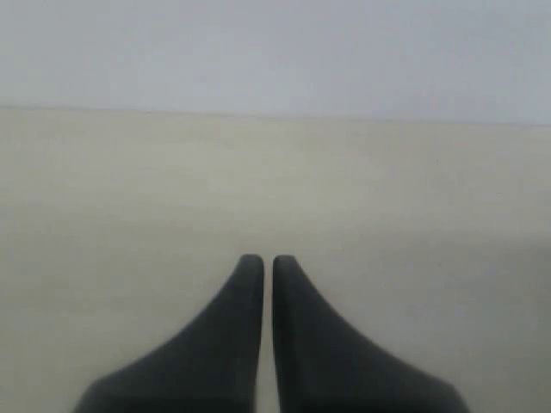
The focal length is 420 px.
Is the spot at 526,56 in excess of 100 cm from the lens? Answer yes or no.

No

